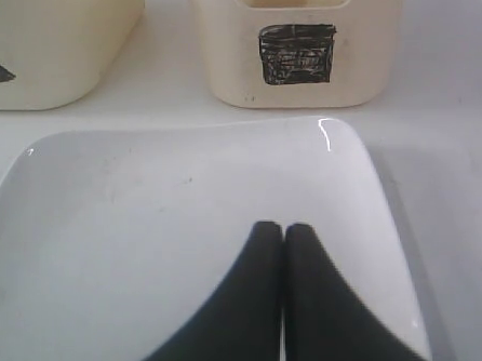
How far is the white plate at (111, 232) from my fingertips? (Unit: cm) Around 25.3 centimetres, I'd say.
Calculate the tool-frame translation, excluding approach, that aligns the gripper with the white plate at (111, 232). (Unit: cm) It's 10.7 centimetres to the left and 11.9 centimetres down in the gripper's frame.
